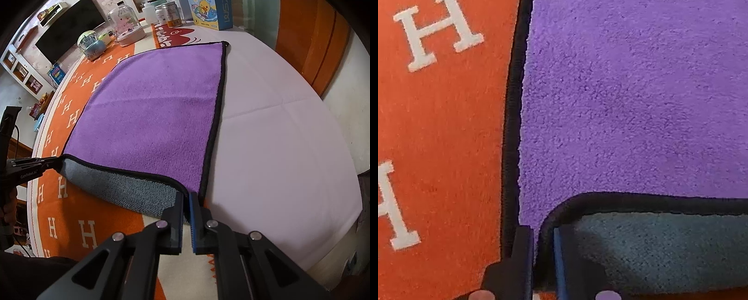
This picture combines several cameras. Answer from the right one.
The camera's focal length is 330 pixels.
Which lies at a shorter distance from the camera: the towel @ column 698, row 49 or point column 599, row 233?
point column 599, row 233
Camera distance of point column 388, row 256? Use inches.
5.7 in
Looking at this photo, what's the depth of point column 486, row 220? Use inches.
5.8 in
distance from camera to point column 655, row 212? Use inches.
5.2 in
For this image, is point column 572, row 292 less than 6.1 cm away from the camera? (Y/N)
N
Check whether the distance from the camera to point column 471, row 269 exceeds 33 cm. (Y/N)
N
